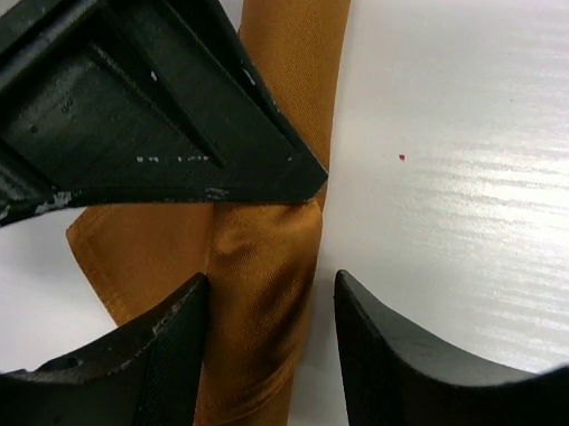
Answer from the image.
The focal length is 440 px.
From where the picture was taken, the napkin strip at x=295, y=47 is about 14.6cm away.
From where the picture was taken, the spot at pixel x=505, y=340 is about 13.5cm away.
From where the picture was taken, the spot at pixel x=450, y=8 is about 15.1cm away.
